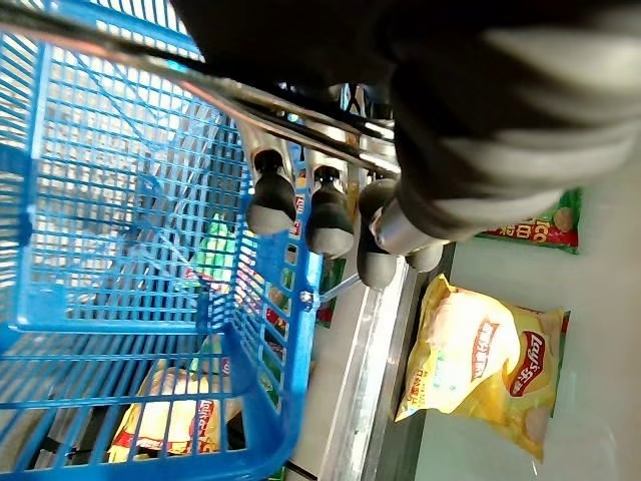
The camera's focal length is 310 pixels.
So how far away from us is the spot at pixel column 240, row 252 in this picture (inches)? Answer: 14.7 inches.
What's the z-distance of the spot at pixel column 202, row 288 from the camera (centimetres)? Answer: 36.9 centimetres.
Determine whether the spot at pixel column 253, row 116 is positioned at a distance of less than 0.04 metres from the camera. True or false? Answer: False.
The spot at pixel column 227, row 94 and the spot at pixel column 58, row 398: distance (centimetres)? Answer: 28.0 centimetres.
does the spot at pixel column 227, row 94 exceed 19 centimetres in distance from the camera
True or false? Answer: False.
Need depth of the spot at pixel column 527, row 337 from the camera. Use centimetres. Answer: 47.8 centimetres.
